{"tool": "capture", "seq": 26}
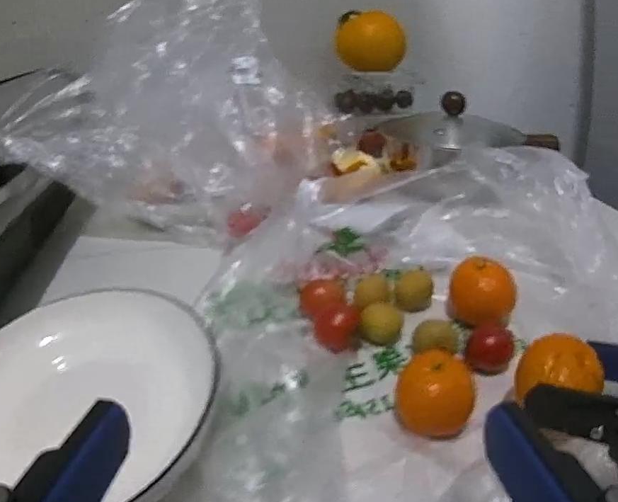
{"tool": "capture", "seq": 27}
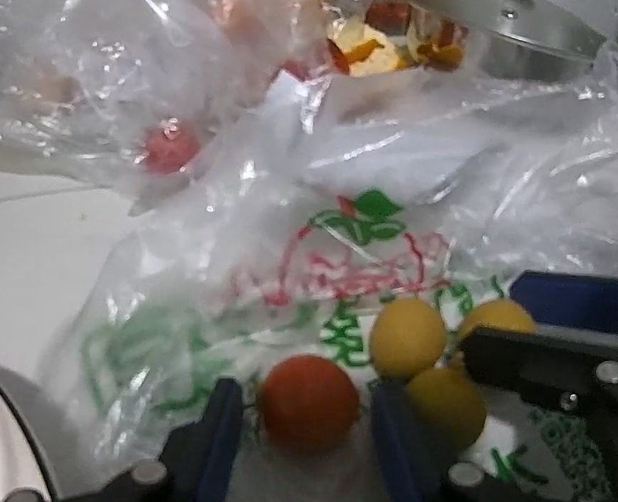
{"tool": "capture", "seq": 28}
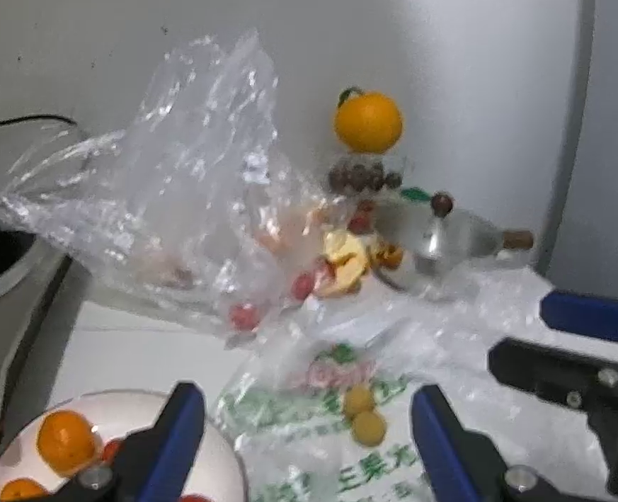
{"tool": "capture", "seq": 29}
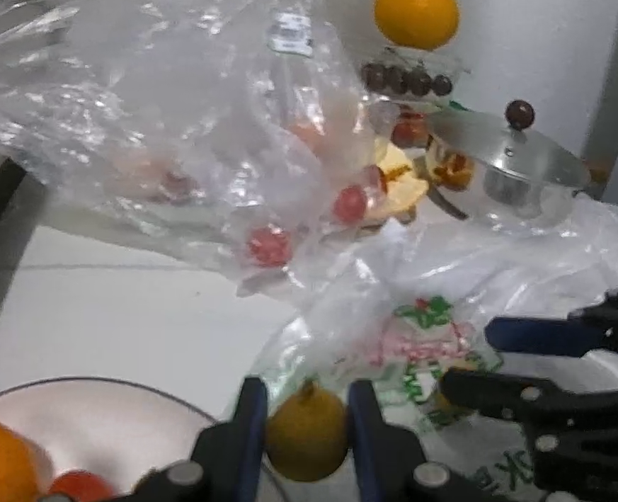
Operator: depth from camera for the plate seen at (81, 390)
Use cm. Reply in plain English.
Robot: About 16.2 cm.
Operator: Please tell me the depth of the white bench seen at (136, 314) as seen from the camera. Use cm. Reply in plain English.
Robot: Maybe 24.4 cm.
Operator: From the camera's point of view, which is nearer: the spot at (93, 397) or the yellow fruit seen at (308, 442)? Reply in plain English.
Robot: the yellow fruit seen at (308, 442)
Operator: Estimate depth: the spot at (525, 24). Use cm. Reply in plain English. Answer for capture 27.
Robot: The spot at (525, 24) sits about 22.2 cm away.
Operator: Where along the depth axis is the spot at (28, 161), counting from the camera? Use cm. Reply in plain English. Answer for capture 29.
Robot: It's roughly 24.7 cm from the lens.
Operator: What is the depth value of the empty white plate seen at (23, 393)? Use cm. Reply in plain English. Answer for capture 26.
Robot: The depth is 21.1 cm.
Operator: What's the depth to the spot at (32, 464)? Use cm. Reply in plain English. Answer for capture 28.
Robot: Estimated at 23.2 cm.
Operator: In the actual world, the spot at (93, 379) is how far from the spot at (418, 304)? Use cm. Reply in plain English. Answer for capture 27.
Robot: approx 10.1 cm
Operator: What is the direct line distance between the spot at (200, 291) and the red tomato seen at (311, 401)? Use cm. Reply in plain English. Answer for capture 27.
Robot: They're about 4.9 cm apart.
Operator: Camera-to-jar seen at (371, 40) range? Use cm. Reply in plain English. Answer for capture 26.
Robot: It's 52.0 cm away.
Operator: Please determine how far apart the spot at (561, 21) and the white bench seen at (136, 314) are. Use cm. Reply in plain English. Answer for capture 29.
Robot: ~80.2 cm
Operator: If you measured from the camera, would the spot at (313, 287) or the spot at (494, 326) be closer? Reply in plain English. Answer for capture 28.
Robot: The spot at (494, 326).
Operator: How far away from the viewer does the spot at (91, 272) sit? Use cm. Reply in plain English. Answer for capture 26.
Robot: Maybe 35.8 cm.
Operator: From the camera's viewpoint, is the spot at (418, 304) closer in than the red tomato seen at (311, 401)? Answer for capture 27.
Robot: no
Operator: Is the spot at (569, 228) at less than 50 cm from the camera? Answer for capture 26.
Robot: yes
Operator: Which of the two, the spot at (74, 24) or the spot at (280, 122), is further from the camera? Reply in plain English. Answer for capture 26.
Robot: My answer is the spot at (74, 24).
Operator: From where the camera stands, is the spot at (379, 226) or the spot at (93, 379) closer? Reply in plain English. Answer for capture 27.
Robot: The spot at (93, 379), I think.
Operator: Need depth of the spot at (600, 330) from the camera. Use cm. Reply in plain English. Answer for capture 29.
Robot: The spot at (600, 330) sits about 16.0 cm away.
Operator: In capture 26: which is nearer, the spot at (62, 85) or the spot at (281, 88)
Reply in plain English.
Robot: The spot at (281, 88) is nearer.
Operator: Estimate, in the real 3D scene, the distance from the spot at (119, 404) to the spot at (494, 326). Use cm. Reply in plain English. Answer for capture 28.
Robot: 31.2 cm or so.
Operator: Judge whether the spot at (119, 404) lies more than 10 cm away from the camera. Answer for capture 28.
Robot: yes
